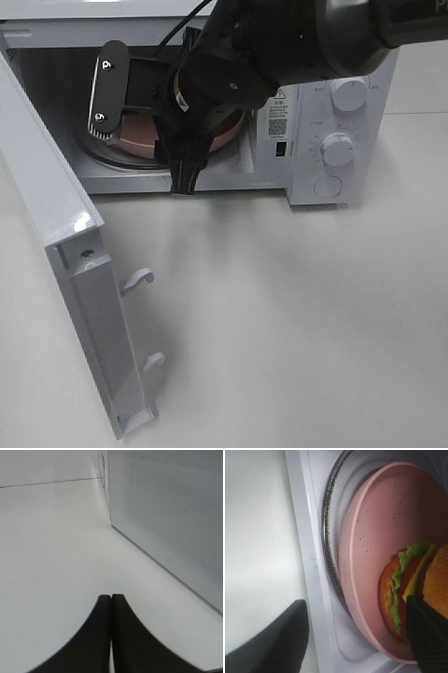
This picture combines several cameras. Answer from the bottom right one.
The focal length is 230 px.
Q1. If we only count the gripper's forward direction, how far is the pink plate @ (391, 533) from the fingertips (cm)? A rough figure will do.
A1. Approximately 17 cm.

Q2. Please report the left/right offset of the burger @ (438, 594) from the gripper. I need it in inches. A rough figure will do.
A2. Something like 3 in to the right.

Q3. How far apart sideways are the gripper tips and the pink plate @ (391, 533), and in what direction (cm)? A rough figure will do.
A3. 4 cm to the right, more or less.

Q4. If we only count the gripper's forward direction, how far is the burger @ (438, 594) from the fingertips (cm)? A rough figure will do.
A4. 8 cm or so.

